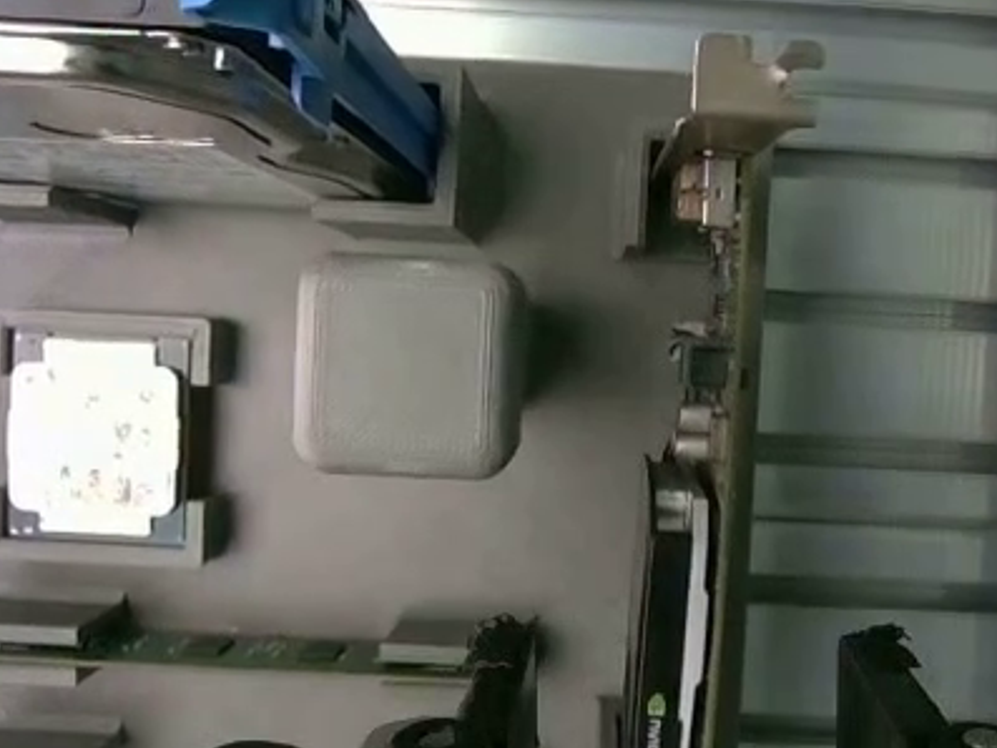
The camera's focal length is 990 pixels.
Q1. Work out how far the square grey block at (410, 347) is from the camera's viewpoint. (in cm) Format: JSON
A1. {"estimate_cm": 12.8}

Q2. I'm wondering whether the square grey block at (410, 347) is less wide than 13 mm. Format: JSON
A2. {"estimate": false}

